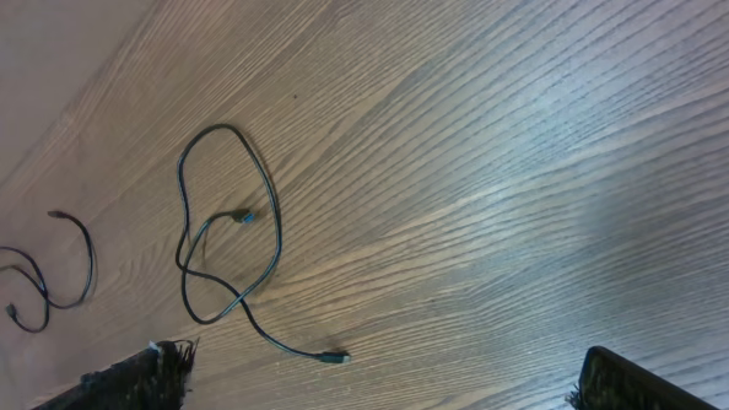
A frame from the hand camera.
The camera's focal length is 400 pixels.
* **the small plug located at (241, 215) from gripper fingertips (m):** 0.403
